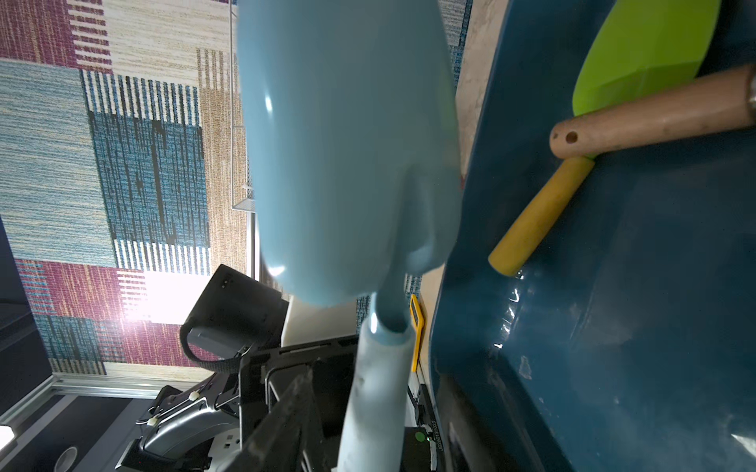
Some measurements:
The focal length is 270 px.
Input: How far left/right, up/down and in/out from the fingertips is the yellow handle near x=540, y=216? [centimetres]
Output: Right: 12.8 centimetres, up: 0.7 centimetres, forward: 12.9 centimetres
